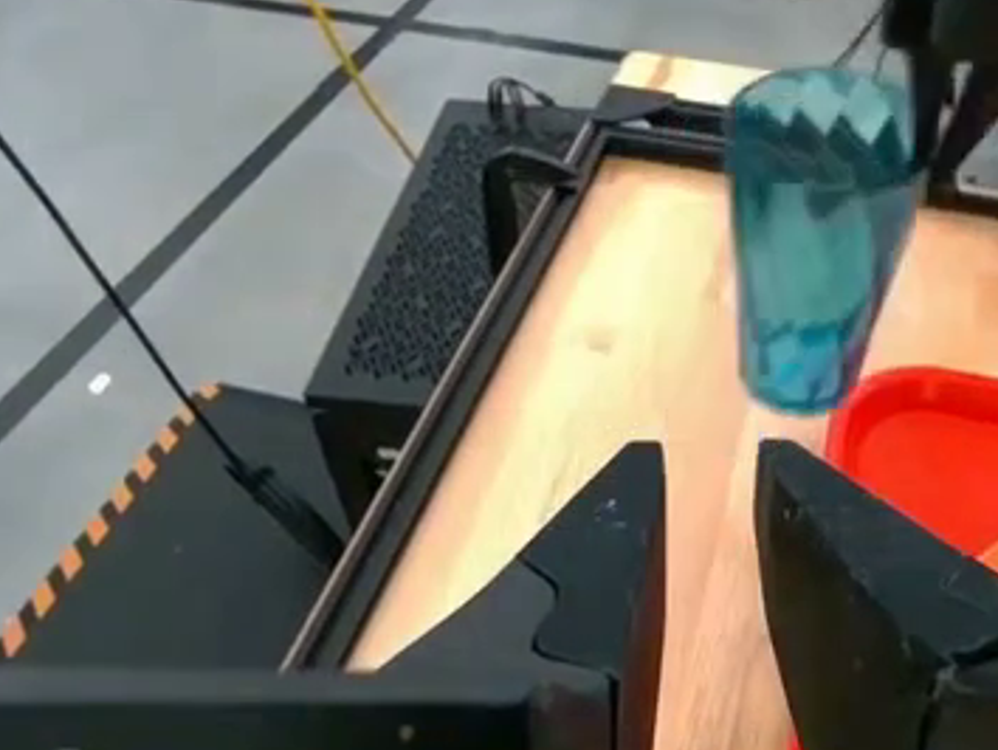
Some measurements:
the cup @ (807, 133) relative to gripper: 59 millimeters right / 8 millimeters up / 272 millimeters forward
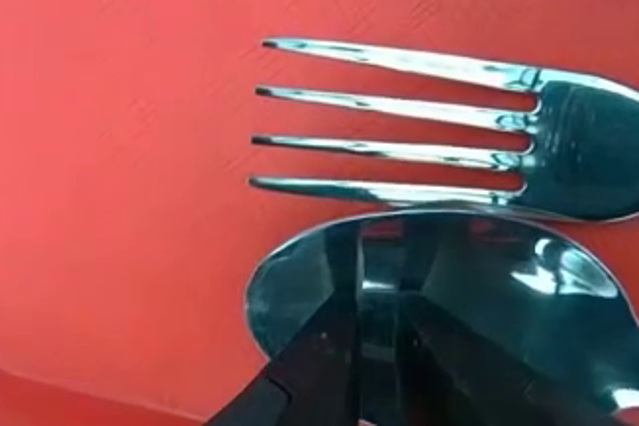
the fork @ (614, 158) relative to gripper: 37 millimeters right / 30 millimeters up / 3 millimeters forward
